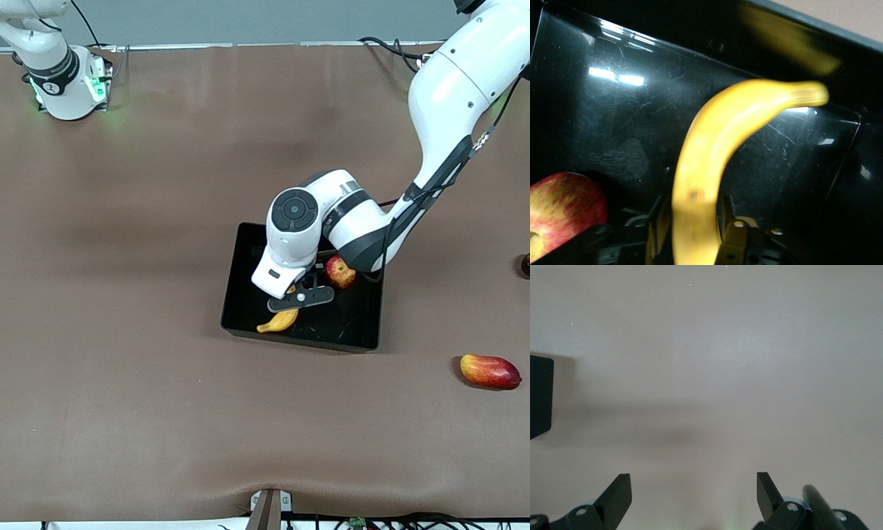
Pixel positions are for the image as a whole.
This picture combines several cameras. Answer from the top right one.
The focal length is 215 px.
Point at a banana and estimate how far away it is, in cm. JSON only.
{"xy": [712, 160], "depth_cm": 12.7}
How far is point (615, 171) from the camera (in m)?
0.201
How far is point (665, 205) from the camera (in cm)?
14.6
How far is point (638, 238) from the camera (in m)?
0.102
